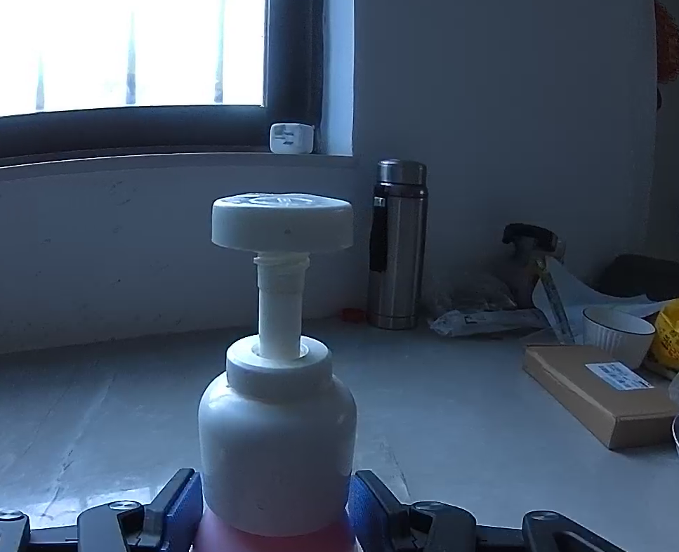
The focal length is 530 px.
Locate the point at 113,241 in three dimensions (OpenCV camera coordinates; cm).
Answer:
(-31.5, -5.7, 71.2)

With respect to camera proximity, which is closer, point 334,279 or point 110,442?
point 110,442

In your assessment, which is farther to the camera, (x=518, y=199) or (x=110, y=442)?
(x=518, y=199)

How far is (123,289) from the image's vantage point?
2.396ft

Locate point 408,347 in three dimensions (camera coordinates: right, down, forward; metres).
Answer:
(0.101, 0.104, 0.777)

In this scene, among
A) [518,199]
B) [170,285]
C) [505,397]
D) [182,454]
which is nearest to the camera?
[182,454]

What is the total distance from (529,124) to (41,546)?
97.7cm

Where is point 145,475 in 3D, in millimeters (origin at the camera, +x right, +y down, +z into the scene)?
(-167, 167, 419)

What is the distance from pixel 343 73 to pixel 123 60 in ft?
1.21

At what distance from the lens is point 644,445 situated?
51.2cm

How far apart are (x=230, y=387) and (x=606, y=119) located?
109.7 centimetres

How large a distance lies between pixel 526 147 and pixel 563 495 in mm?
668

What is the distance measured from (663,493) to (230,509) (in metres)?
0.48

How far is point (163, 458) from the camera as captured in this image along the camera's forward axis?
45.2 centimetres

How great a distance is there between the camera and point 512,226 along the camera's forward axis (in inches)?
35.20

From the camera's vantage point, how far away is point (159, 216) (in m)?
0.73

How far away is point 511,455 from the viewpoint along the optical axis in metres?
0.49

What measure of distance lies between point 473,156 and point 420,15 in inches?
10.02

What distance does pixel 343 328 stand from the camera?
0.85 metres

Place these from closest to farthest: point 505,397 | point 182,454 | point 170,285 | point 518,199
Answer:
point 182,454
point 505,397
point 170,285
point 518,199

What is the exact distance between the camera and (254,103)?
3.008 feet

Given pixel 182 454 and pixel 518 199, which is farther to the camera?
pixel 518 199

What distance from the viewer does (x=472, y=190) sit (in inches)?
35.07
